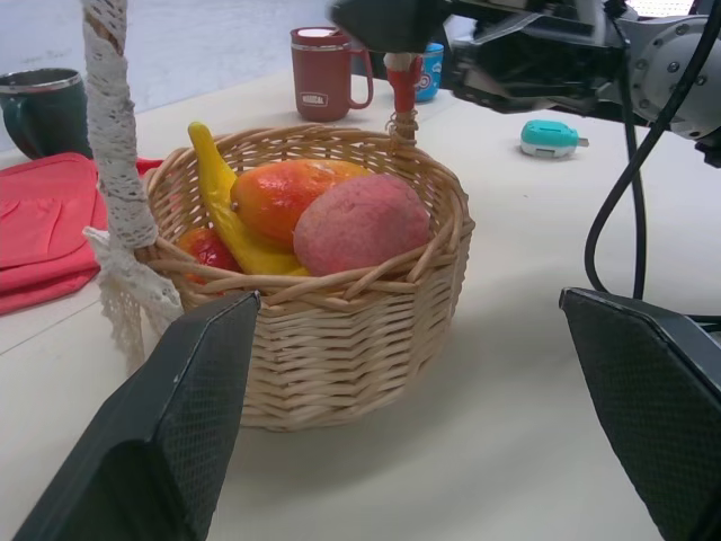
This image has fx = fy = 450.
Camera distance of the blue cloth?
No blue cloth visible

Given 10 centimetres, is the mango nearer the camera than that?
No

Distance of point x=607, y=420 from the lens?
Approximately 8.4 centimetres

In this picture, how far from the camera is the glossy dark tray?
Not visible

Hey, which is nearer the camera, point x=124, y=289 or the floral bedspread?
Floral bedspread not found

